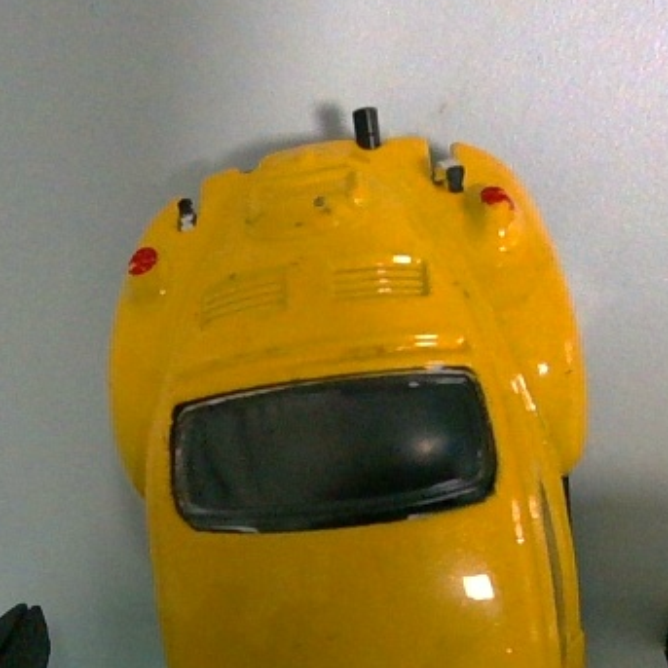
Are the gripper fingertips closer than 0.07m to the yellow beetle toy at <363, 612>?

yep

